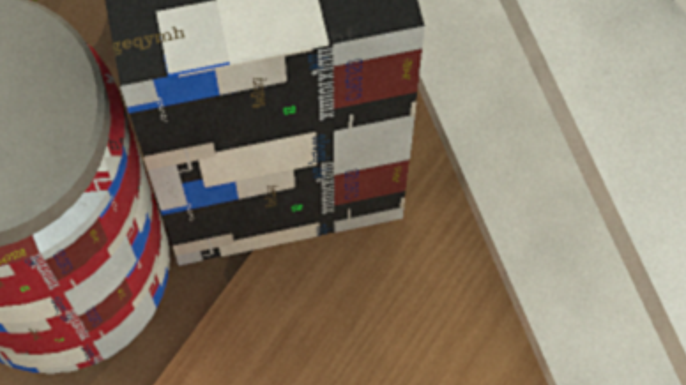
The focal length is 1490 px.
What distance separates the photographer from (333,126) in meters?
0.477

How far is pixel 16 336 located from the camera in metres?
0.506

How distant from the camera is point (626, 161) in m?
0.404

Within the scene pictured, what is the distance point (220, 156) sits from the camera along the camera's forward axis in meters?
0.479

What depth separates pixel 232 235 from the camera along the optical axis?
55.3cm

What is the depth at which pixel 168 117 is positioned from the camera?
0.443m

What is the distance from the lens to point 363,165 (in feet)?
1.690

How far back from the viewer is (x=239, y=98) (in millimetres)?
441

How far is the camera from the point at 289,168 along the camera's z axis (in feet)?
1.650
